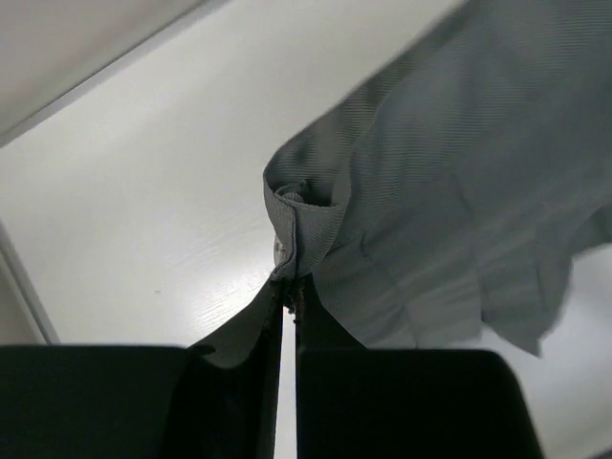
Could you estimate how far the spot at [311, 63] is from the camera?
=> I'd say 472mm.
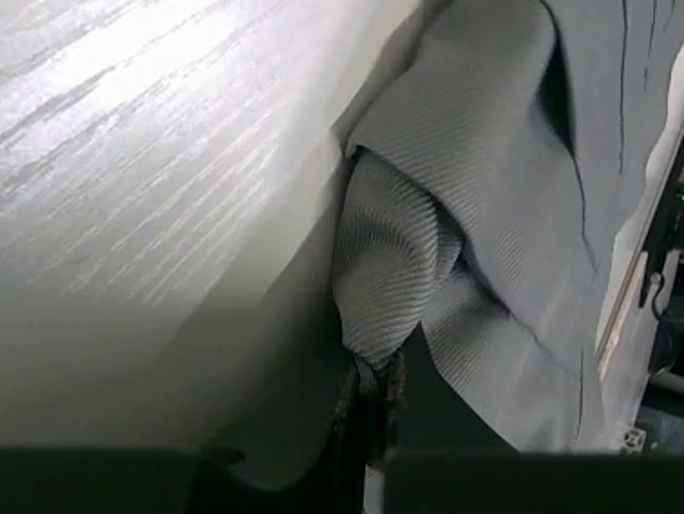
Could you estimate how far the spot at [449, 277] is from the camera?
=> I'd say 135mm.
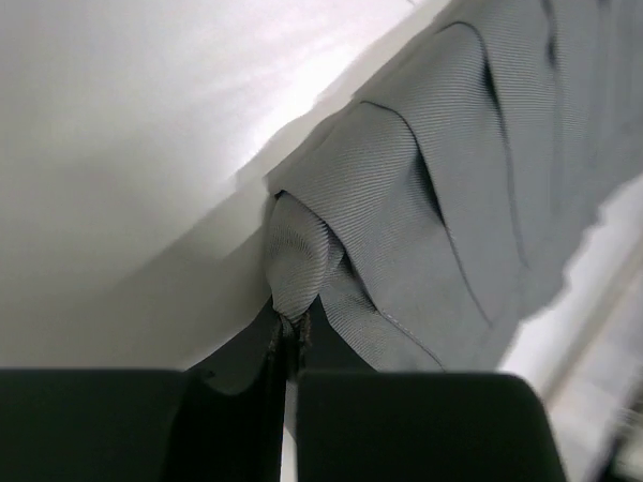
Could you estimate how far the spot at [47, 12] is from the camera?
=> I'd say 84mm.
